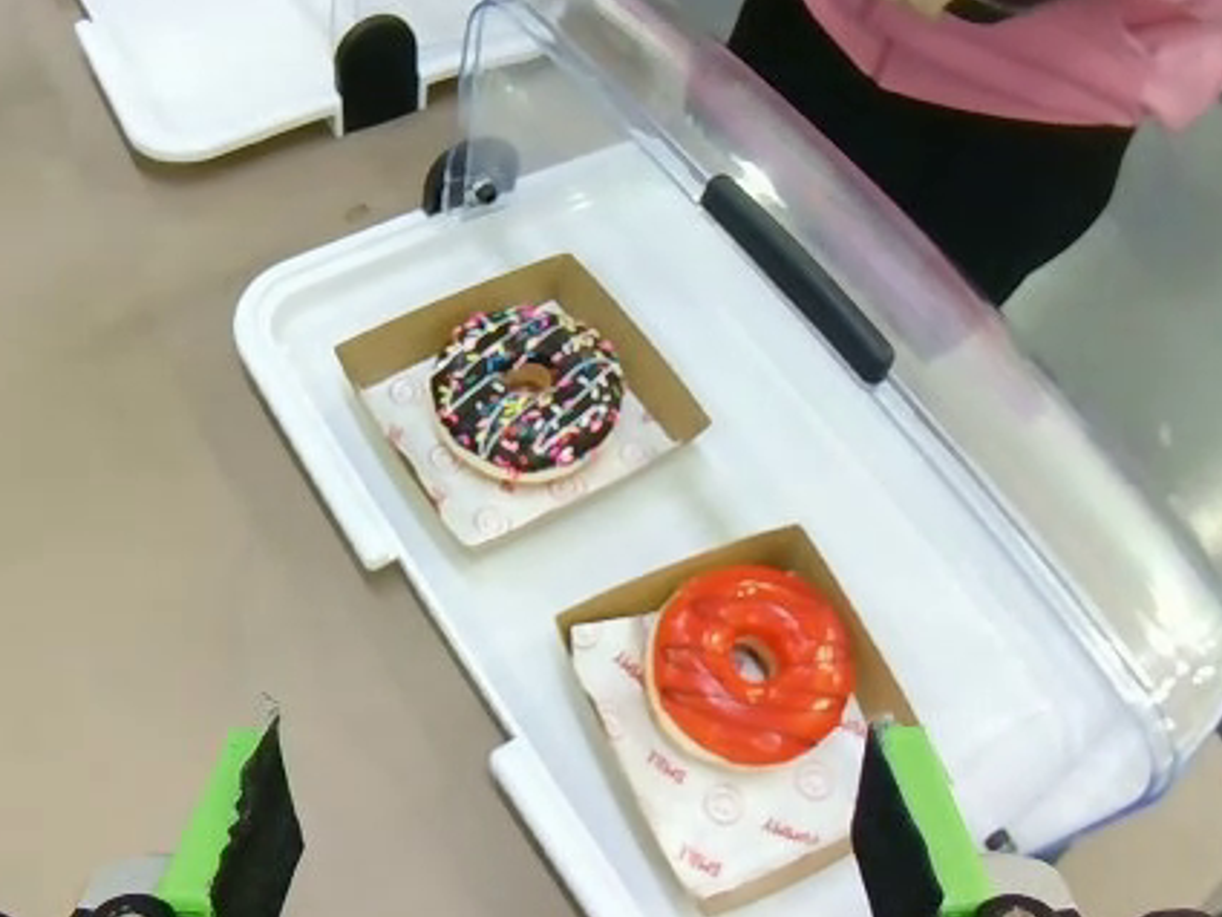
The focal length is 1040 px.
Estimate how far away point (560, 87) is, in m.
0.487
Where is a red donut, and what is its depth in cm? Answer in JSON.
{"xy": [753, 710], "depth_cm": 42.7}
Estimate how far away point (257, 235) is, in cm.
57.9
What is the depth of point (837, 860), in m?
0.422
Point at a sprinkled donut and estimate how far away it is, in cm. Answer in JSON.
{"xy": [528, 387], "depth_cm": 49.8}
